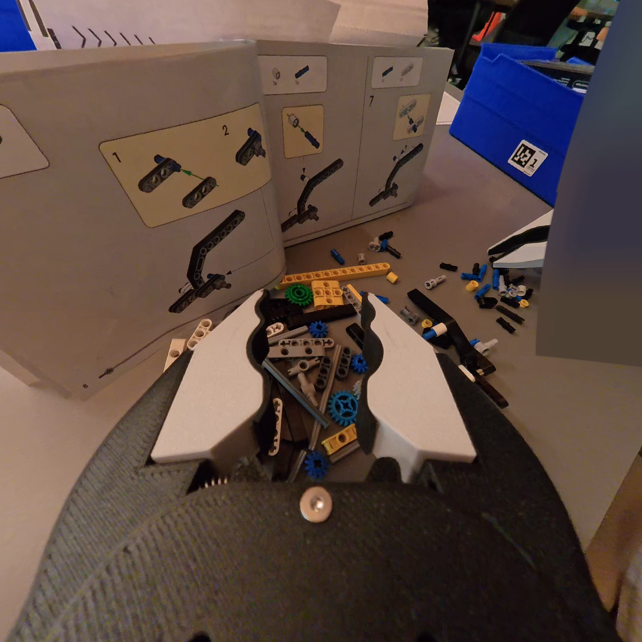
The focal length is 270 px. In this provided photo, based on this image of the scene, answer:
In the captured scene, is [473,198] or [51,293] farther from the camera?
[473,198]

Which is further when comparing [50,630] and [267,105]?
[267,105]

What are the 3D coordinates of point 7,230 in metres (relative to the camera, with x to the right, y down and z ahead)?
(-0.123, -0.036, 0.106)

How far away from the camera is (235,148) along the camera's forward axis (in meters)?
0.14

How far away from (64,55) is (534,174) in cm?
48.4

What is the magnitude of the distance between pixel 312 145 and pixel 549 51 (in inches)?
20.64

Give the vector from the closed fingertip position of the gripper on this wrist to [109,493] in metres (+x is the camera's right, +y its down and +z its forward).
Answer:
(-0.043, 0.050, -0.098)

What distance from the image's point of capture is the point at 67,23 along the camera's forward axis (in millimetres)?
117

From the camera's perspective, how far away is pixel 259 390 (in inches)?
3.07

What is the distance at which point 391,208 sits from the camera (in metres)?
0.29

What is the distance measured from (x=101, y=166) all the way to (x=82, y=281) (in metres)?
0.05

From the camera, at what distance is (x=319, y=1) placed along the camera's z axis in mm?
145

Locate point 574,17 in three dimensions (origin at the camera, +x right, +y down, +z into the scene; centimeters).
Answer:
(256.6, -306.9, 272.1)

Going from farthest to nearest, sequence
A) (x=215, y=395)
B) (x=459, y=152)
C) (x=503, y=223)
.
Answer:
(x=459, y=152)
(x=503, y=223)
(x=215, y=395)

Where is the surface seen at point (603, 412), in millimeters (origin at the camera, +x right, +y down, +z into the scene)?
(217, 70, 207)

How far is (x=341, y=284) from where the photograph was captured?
22.9 cm

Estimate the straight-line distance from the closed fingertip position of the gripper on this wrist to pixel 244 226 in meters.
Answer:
0.06

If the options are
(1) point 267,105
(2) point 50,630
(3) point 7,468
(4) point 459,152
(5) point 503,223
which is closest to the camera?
(2) point 50,630

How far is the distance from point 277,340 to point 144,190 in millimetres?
109

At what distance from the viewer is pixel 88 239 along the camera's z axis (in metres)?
0.12

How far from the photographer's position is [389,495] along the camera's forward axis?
0.169 ft

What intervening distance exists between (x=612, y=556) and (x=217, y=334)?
276mm

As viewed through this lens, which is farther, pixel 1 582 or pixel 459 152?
pixel 459 152

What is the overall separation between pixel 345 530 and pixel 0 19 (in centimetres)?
39.5

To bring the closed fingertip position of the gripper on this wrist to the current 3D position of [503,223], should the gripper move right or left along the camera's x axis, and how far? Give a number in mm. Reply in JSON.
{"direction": "right", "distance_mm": 221}

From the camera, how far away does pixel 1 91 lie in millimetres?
88

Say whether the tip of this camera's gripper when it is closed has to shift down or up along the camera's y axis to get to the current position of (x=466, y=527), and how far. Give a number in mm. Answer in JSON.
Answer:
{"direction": "down", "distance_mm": 51}
